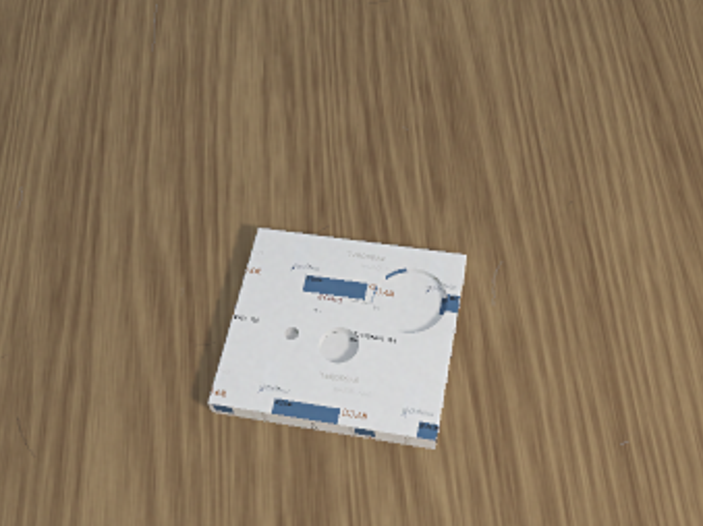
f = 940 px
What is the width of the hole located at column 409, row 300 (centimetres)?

approx. 3.5 cm

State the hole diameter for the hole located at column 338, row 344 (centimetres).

approx. 1.9 cm

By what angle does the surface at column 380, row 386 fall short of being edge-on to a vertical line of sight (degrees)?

approx. 90°

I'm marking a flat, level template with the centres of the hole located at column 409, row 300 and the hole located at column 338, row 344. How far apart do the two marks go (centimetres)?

approx. 4.0 cm

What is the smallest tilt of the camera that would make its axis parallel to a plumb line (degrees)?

approx. 32°

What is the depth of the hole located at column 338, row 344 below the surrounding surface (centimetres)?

approx. 0.5 cm

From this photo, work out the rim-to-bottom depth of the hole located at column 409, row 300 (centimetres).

approx. 0.4 cm

